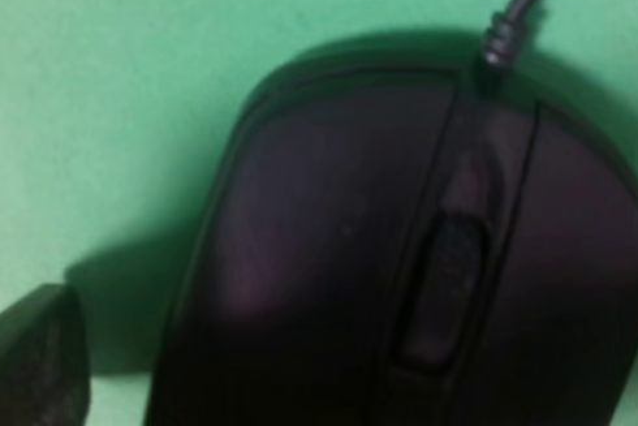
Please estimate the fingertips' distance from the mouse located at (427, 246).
~2.9 centimetres.
